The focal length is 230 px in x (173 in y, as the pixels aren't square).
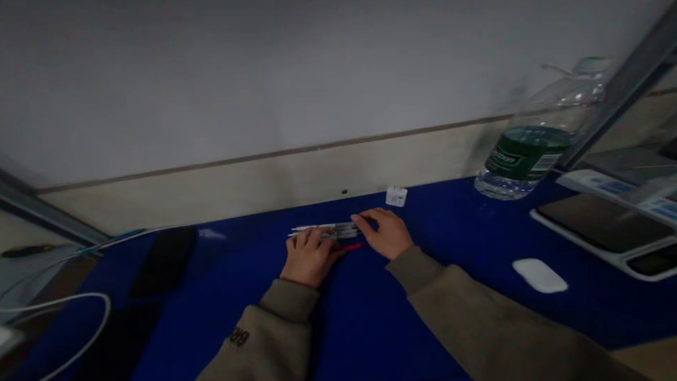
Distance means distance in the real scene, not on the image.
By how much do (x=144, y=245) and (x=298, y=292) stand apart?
1.376ft

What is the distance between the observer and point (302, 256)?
0.367 meters

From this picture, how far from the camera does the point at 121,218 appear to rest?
19.33 inches

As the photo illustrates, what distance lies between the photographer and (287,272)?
1.191ft

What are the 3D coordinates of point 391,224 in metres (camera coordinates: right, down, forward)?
(0.086, 0.072, 0.379)

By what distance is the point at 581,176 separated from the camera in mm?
532

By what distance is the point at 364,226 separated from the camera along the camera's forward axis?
1.297ft

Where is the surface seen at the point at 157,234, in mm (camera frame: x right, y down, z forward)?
(-424, 137, 518)

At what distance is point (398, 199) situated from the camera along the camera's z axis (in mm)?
501

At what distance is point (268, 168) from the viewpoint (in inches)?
18.12

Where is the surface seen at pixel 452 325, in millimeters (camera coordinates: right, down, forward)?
(134, 210, 288)

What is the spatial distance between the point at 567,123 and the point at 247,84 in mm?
514

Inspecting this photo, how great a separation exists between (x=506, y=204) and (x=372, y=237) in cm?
37.7

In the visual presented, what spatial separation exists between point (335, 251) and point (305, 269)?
0.258 ft

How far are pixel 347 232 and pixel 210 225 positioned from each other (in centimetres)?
33.5

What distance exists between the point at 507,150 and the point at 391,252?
35.1 cm

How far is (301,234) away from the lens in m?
0.398

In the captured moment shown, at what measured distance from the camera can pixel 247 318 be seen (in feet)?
0.983
